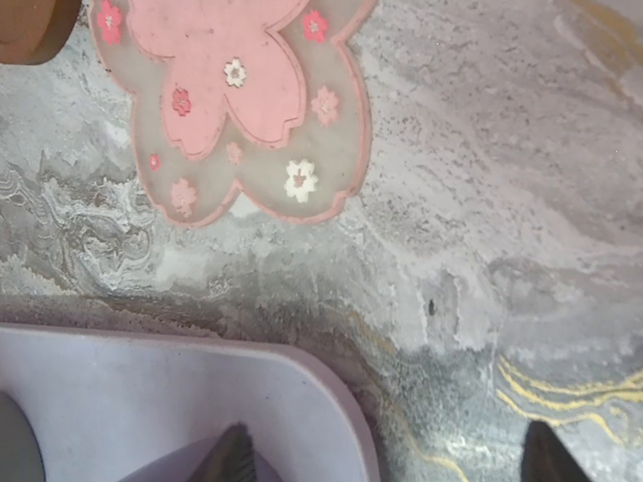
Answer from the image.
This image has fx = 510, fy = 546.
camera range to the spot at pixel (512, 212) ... 13.7 centimetres
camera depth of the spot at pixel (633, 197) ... 11.7 centimetres
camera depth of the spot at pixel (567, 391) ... 14.0 centimetres
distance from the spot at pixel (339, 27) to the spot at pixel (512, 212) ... 7.5 centimetres
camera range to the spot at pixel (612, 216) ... 12.1 centimetres
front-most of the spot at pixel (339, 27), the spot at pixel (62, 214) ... the spot at pixel (339, 27)
